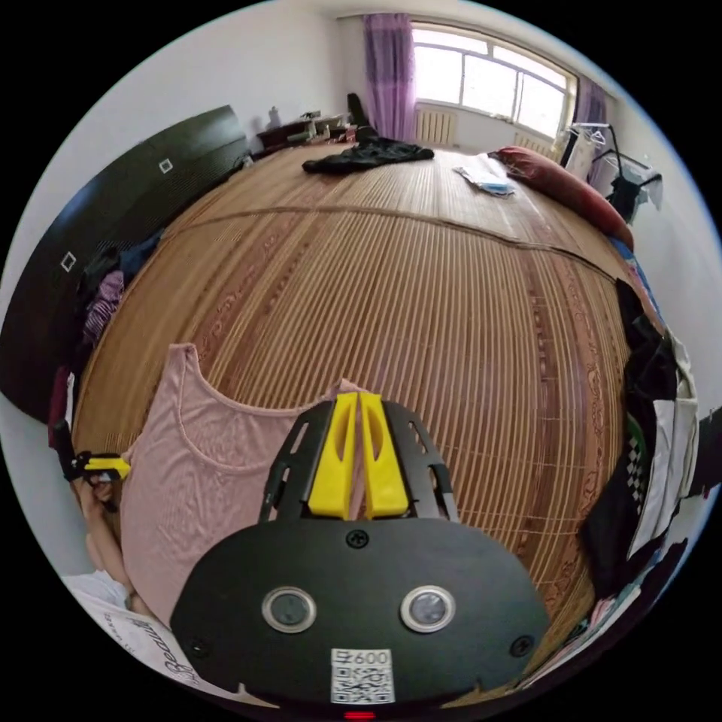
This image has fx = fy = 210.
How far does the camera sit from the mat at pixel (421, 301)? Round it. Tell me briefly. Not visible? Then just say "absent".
The depth is 33 centimetres.

